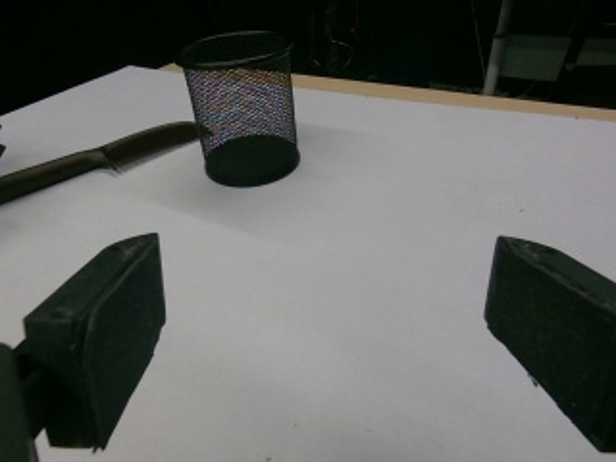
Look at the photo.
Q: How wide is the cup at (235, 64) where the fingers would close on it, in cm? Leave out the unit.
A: 7.4
